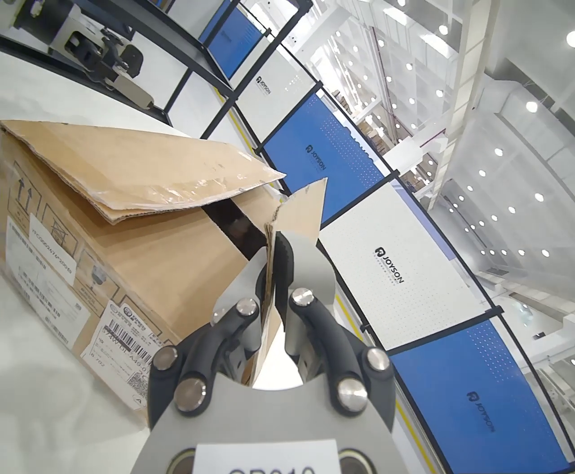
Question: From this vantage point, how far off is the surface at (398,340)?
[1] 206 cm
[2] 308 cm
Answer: 1

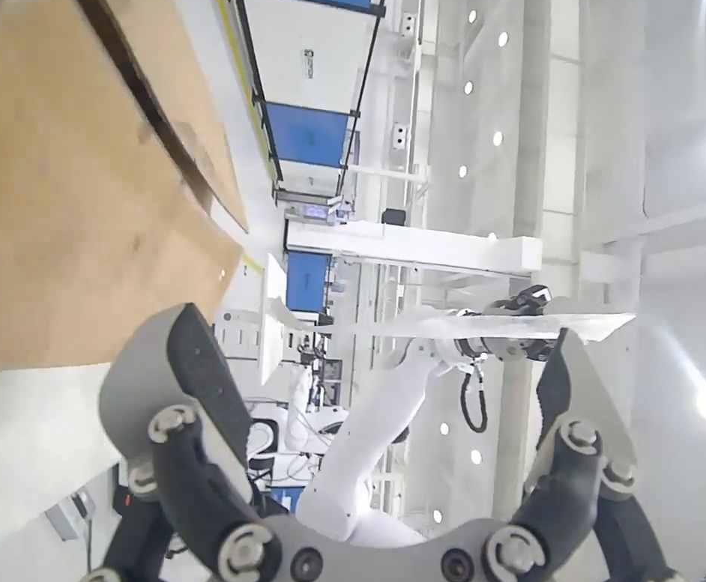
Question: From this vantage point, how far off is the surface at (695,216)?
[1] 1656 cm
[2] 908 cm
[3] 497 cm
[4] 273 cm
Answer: 3

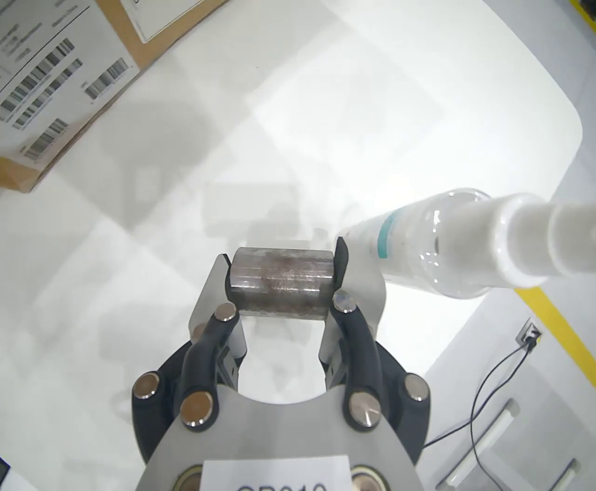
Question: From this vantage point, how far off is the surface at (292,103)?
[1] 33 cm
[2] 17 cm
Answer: 2

